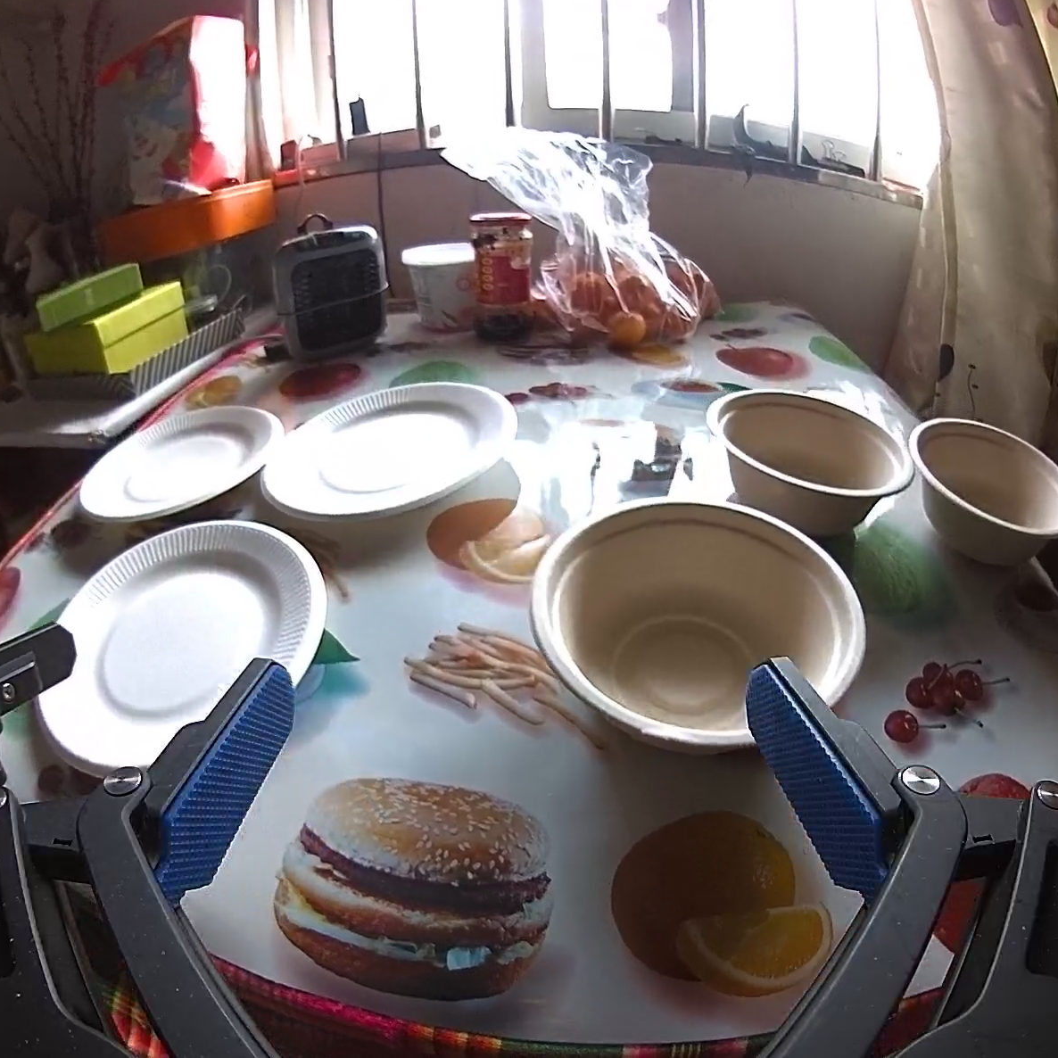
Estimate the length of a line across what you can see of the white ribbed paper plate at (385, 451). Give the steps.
True size ≈ 17.6 cm
Opposite edges: (263, 489), (515, 413)
Size in pixels = √((515 - 263)² + (489 - 413)²) = 263 px
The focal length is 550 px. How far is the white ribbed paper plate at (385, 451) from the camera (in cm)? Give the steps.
Distance = focal length × true size / size in pixels = 550 × 17.6 / 263 = 36.8 cm
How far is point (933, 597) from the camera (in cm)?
23.8
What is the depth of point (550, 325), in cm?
58.2
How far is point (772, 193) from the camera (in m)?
0.636
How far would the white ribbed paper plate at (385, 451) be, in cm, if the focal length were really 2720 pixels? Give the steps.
Distance = focal length × true size / size in pixels = 2720 × 17.6 / 263 = 182.0 cm
